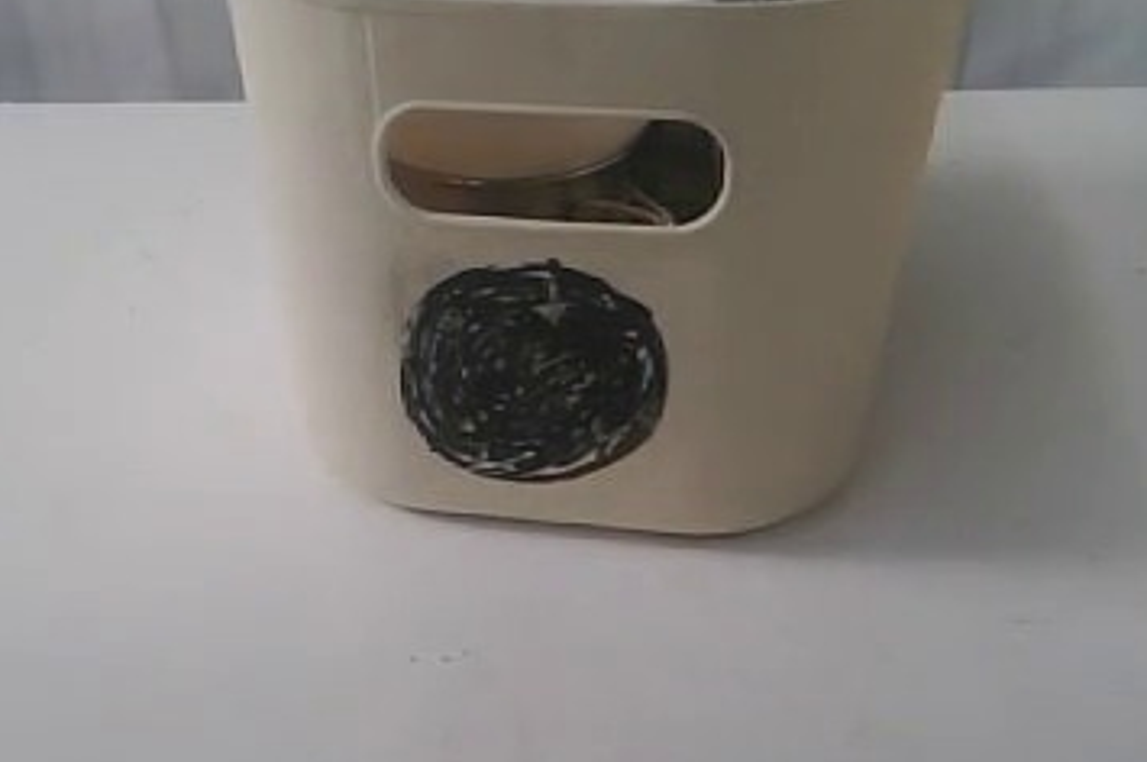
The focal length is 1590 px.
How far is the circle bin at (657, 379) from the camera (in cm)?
37.8
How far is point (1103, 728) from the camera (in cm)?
35.9
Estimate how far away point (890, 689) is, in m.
0.372
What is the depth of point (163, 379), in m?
0.504
